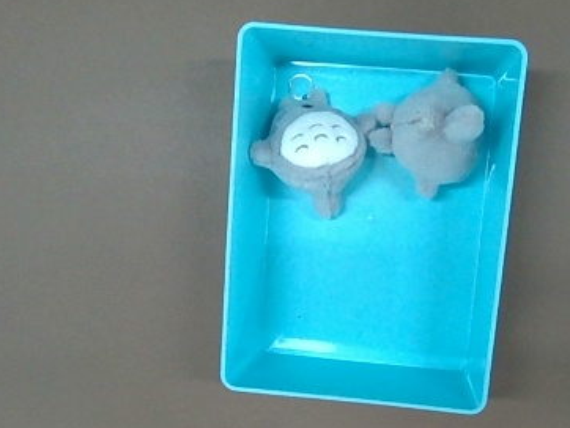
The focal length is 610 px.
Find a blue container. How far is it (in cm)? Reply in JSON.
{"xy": [255, 298], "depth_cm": 62.2}
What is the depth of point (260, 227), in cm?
61.3
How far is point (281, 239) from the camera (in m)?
0.635
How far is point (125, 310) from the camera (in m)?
0.656
